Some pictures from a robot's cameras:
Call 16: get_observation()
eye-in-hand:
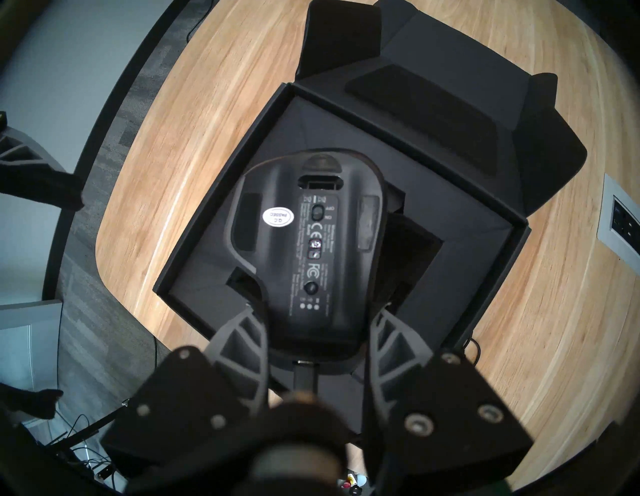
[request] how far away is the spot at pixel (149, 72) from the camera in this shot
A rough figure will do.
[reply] 1.28 metres
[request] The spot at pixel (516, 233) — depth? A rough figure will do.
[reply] 0.16 metres
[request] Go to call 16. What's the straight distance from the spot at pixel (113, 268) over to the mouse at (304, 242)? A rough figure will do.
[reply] 0.44 metres
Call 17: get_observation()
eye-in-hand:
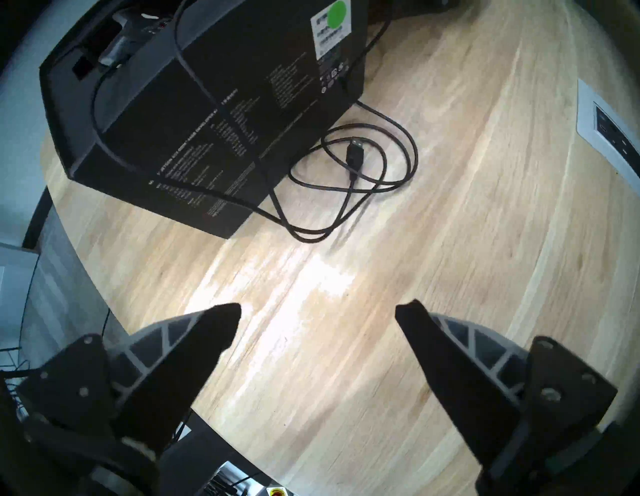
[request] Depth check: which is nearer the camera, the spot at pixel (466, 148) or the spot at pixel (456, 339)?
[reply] The spot at pixel (456, 339)
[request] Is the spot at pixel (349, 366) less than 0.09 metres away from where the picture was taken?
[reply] No
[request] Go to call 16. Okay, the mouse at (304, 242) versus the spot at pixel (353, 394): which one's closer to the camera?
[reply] The mouse at (304, 242)
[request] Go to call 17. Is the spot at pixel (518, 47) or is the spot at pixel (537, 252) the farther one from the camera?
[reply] The spot at pixel (518, 47)
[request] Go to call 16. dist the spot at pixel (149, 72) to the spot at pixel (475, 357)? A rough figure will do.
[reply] 2.01 metres
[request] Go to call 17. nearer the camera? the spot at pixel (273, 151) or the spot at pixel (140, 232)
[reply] The spot at pixel (273, 151)
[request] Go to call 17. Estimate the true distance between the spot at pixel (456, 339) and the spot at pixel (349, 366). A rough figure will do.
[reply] 0.15 metres
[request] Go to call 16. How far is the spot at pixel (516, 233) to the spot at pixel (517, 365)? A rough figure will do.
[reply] 0.26 metres
